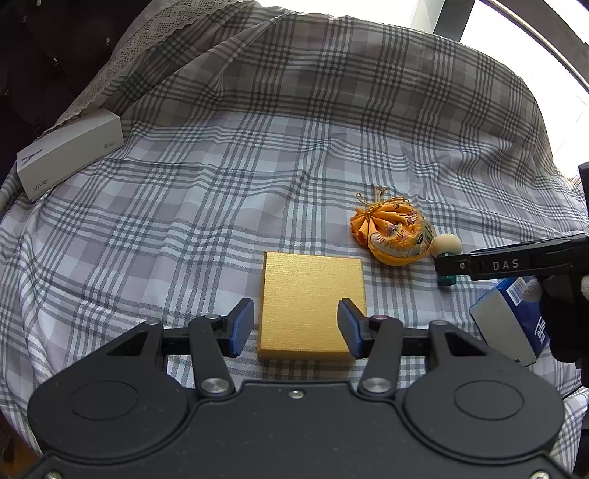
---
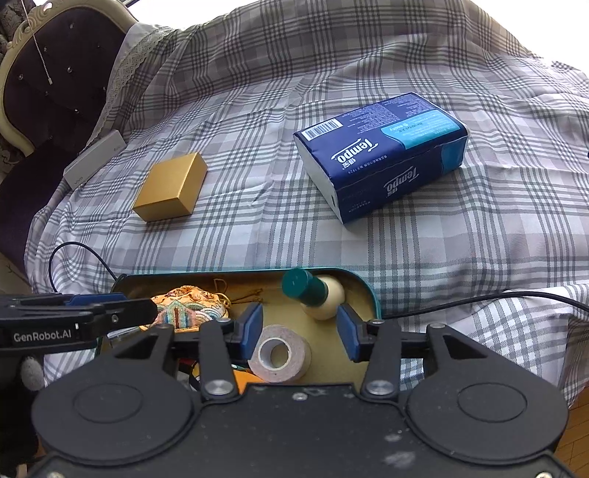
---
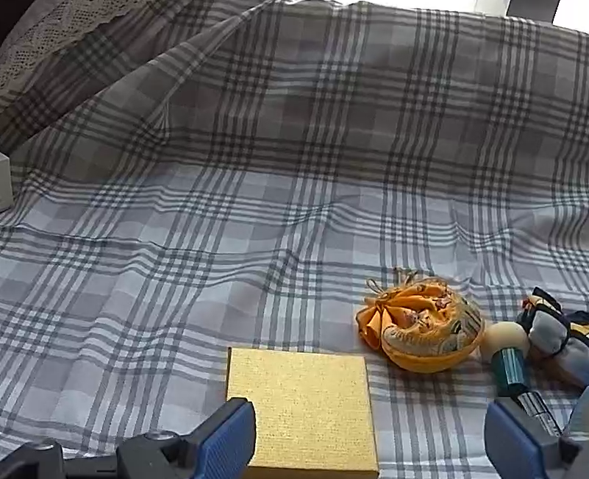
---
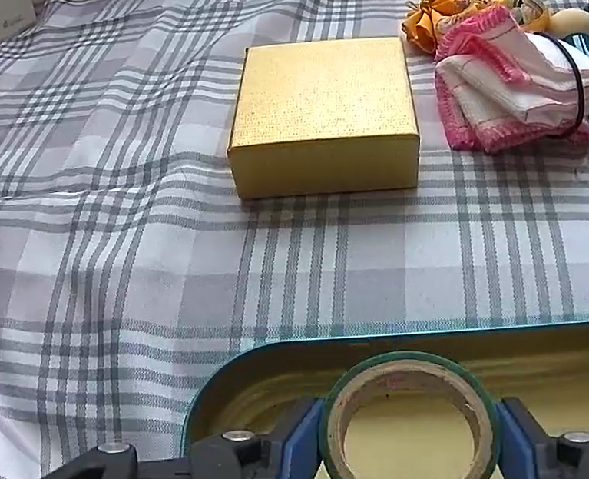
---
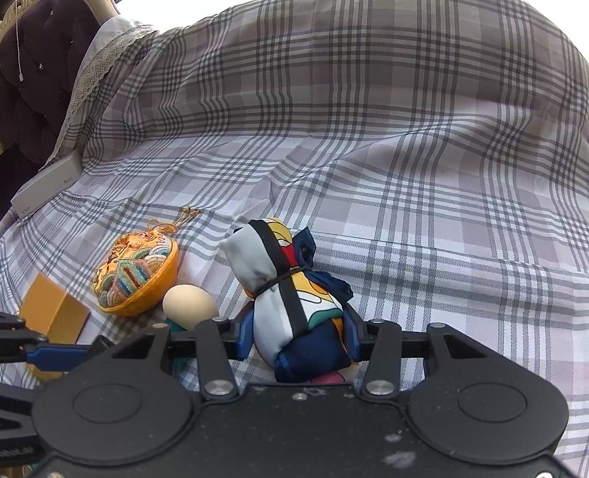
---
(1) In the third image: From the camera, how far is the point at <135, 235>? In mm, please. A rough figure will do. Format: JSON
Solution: {"estimate_mm": 478}
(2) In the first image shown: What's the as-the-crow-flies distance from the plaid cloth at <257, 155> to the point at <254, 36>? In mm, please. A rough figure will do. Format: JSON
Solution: {"estimate_mm": 207}
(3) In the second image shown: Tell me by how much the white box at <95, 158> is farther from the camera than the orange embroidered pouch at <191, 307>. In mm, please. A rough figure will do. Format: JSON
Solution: {"estimate_mm": 309}
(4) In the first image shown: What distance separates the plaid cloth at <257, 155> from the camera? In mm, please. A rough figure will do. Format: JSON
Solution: {"estimate_mm": 367}
